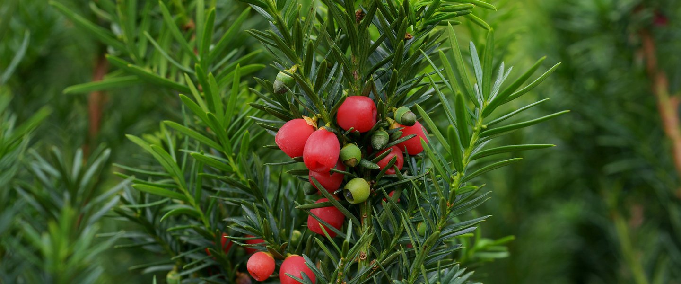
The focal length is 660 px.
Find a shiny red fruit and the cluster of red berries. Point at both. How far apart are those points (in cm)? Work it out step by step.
Shiny red fruit: at (321, 151), depth ≈ 18.3 cm
Cluster of red berries: at (351, 153), depth ≈ 18.8 cm
Difference in the image plane ≈ 0.8 cm
Depth difference = 18.8 - 18.3 = 0.5 cm
Straight-line distance = √(difference in the image plane² + depth difference²) = √(0.8² + 0.5²) = 0.9 cm
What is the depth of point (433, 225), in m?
0.192
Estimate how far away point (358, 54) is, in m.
0.197
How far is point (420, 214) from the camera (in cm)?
20.5
